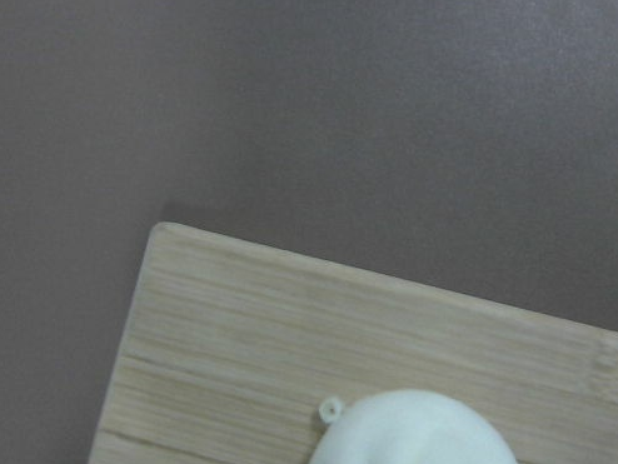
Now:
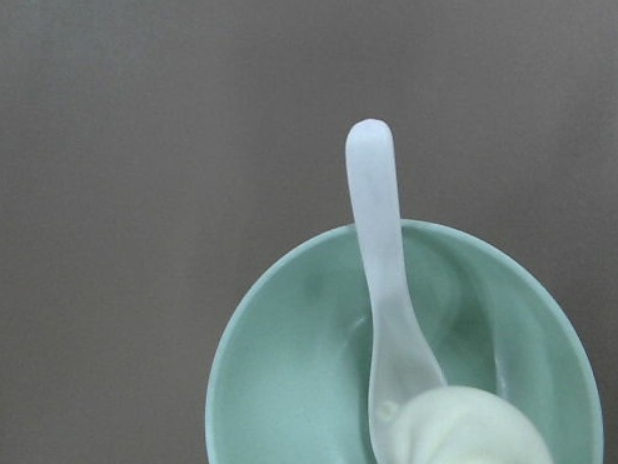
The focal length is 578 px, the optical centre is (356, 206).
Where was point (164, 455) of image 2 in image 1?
out of view
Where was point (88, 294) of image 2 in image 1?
out of view
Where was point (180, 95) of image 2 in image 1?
out of view
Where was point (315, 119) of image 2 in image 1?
out of view
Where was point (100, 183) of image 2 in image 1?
out of view
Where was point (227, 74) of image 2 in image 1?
out of view
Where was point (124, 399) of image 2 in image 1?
out of view
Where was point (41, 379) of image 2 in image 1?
out of view
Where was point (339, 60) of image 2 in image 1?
out of view
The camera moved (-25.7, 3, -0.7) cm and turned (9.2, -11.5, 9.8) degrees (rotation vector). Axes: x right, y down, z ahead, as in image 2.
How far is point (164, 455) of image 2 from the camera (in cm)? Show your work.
Same point in image 1: out of view, so can't triangulate
Depth ≈ 26.8 cm
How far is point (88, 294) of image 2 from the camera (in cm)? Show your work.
Same point in image 1: out of view, so can't triangulate
Depth ≈ 29.6 cm
